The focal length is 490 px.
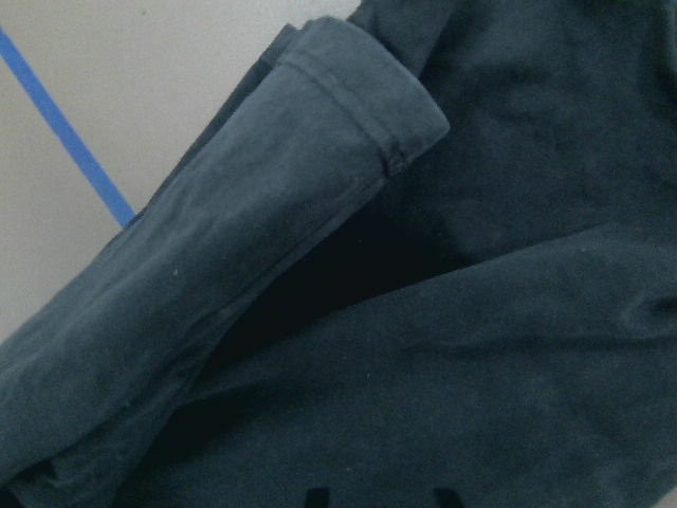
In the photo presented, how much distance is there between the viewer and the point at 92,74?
25.8 centimetres

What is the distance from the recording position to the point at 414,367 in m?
0.195

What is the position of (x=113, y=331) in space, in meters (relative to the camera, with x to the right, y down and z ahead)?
(-0.075, 0.026, 0.163)

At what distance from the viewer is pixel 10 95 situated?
266mm

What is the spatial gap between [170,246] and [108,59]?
5.88 inches

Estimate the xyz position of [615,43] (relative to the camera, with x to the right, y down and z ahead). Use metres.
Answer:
(0.114, -0.087, 0.202)

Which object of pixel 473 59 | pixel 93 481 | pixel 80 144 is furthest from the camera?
pixel 80 144

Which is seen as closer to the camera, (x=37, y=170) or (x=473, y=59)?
(x=473, y=59)

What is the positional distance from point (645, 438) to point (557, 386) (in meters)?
0.038

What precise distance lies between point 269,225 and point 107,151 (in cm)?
13.8

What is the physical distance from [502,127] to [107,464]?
0.680 feet

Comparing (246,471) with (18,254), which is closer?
(246,471)

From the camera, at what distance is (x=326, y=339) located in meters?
0.200

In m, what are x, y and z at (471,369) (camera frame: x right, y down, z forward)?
(0.052, 0.046, 0.193)

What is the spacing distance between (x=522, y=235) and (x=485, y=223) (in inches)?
0.62

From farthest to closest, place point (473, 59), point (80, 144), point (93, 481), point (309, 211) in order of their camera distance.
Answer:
point (80, 144) > point (473, 59) > point (93, 481) > point (309, 211)

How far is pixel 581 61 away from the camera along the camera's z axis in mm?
204

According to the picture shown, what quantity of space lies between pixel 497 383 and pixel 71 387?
155 mm

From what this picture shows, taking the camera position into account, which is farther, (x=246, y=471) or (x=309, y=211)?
(x=246, y=471)

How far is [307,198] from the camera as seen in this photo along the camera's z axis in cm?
16.0

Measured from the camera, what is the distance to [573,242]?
0.647 ft

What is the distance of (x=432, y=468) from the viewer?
19.0 centimetres

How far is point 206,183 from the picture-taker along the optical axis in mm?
169
